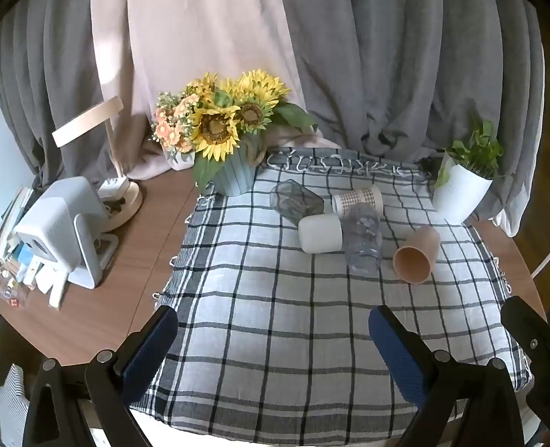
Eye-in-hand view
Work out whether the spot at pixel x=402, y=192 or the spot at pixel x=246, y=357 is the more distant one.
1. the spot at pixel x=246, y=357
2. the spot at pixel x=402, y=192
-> 2. the spot at pixel x=402, y=192
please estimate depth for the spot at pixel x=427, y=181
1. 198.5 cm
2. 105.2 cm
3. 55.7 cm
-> 3. 55.7 cm
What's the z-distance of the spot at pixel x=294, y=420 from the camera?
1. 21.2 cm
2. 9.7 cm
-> 1. 21.2 cm
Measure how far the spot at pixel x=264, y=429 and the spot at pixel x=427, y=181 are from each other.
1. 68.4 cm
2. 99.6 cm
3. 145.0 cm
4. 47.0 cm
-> 1. 68.4 cm
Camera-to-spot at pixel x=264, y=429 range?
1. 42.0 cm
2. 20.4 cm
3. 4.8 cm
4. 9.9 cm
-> 2. 20.4 cm
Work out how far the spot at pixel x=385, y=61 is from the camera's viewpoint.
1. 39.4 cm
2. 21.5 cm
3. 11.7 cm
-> 1. 39.4 cm
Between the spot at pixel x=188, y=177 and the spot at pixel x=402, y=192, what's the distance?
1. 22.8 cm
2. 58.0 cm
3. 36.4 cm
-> 2. 58.0 cm
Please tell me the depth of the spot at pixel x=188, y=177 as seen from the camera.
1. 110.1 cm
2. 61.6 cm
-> 2. 61.6 cm
